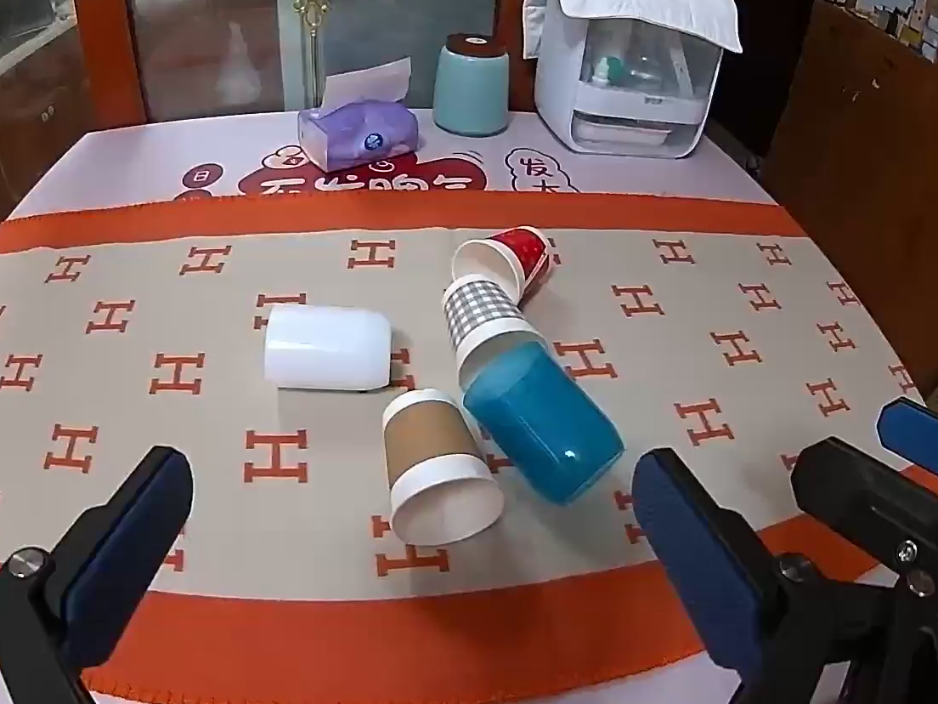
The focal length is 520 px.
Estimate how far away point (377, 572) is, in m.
0.30
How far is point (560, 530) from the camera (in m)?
0.32
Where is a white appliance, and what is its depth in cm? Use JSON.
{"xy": [630, 65], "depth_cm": 63.6}
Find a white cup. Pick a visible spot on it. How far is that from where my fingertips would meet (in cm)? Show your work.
Where the fingertips would meet: pixel (404, 441), depth ≈ 13.1 cm
White cup: pixel (328, 360), depth ≈ 37.4 cm
Ahead = object depth - fingertip depth = 37.4 - 13.1 = 24.3 cm
Right of the fingertips ≈ -5.6 cm
Down from the fingertips ≈ 0.5 cm
Straight-line distance = √(ahead² + right² + down²) = √(24.3² + (-5.6)² + 0.5²) = 24.9 cm
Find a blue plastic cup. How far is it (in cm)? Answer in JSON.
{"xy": [540, 422], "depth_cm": 32.9}
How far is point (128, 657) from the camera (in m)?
0.24
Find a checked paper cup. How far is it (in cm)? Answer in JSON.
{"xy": [481, 311], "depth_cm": 38.5}
